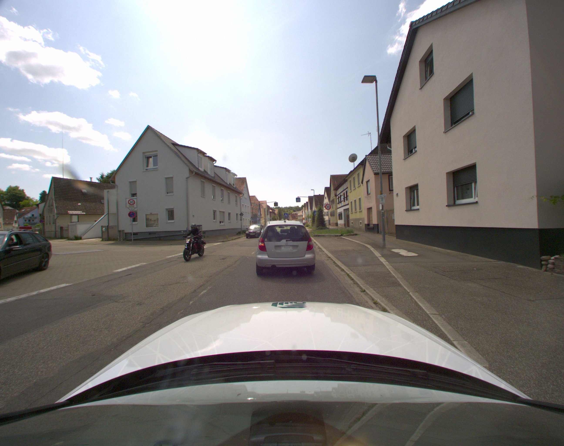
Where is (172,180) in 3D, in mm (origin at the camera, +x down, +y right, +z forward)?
(-3925, -11019, 20485)

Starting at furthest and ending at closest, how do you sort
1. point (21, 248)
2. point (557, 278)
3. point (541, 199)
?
1. point (21, 248)
2. point (541, 199)
3. point (557, 278)

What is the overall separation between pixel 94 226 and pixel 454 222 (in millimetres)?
37273

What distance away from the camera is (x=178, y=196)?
2021 centimetres

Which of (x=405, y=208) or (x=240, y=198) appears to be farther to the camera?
(x=240, y=198)

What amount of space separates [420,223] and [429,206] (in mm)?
1090

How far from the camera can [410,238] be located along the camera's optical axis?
1135 cm

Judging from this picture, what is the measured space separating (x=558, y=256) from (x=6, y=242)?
50.2ft

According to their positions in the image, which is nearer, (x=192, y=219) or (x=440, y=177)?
(x=440, y=177)

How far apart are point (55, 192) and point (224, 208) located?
27.5 meters

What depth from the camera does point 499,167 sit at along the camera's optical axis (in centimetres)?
588

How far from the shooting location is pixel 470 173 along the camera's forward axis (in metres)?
7.23

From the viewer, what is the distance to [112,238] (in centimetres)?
2229

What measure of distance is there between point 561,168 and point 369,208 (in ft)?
52.8

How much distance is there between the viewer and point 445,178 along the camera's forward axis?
815 cm

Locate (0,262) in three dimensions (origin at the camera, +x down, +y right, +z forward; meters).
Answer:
(1.03, -7.20, 5.32)

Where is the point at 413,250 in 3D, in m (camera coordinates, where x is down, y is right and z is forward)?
(1.14, 5.22, 8.62)

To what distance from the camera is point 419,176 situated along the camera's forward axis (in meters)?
10.1

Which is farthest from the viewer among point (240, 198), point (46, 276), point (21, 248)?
point (240, 198)

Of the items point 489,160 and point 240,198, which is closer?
point 489,160

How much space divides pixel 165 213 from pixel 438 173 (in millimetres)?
21654

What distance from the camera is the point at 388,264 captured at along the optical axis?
661cm

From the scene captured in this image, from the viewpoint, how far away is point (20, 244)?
6545 millimetres
